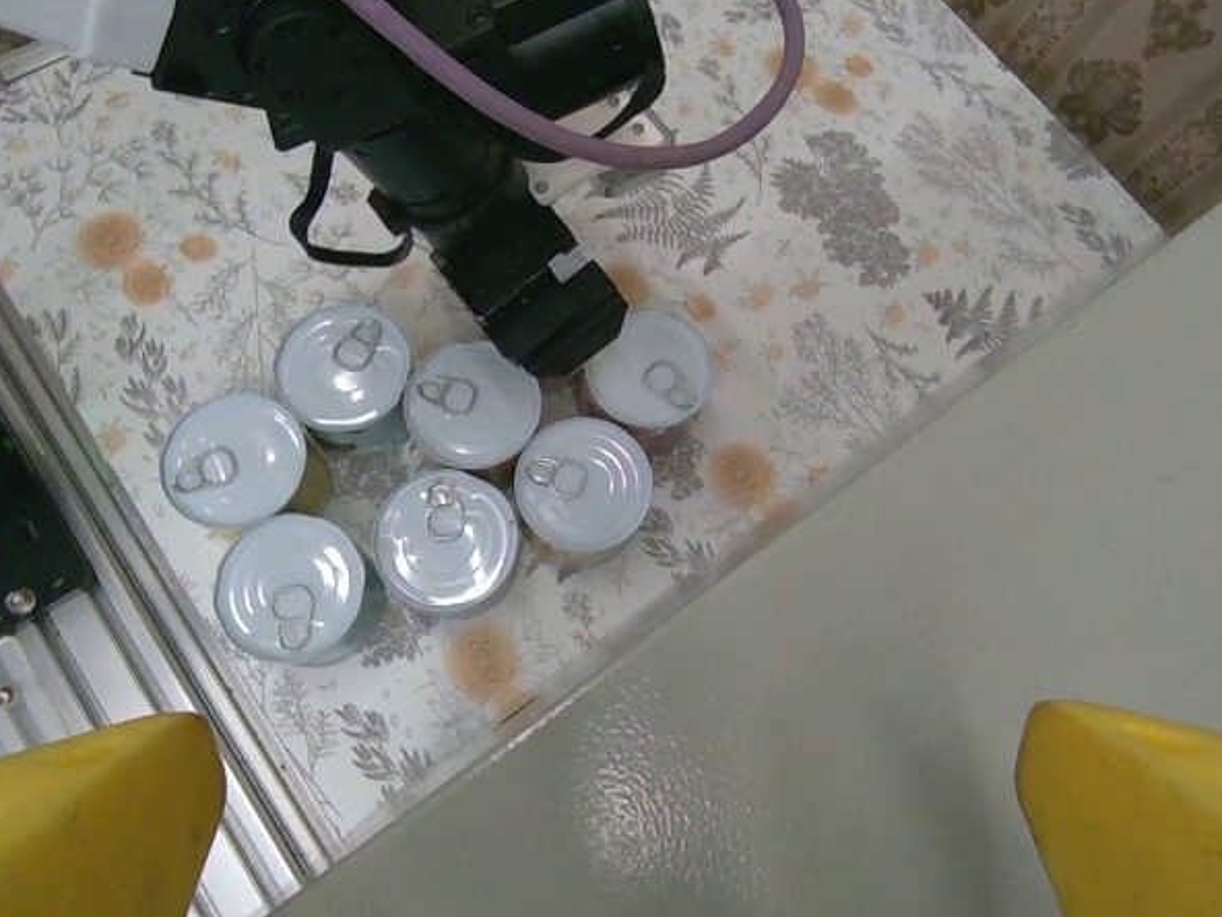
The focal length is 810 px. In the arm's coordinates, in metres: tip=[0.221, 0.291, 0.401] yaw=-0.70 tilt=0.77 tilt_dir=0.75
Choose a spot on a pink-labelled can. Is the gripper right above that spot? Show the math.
Pink-labelled can: at (649, 385)
Spot straight below the gripper: (591, 736)
Error right in the picture ≈ 0.059 m
Error up in the picture ≈ 0.181 m
Picture right, in the arm's axes = (cos(yaw), sin(yaw)) = (cos(-0.70), sin(-0.70)) = (0.765, -0.644)
Picture up, in the arm's axes = (-sin(yaw), cos(yaw)) = (0.644, 0.765)
Move = error right × picture right + error up × picture up = 0.059 × (0.765, -0.644) + 0.181 × (0.644, 0.765) = (0.162, 0.100) m
New position = tip + move = (0.221, 0.291) + (0.162, 0.100) = (0.383, 0.391) m
Length of the move = √(0.162² + 0.100²) = 0.190 m
Lined up (within 0.02 m)? 0.190 ≥ 0.02, so no
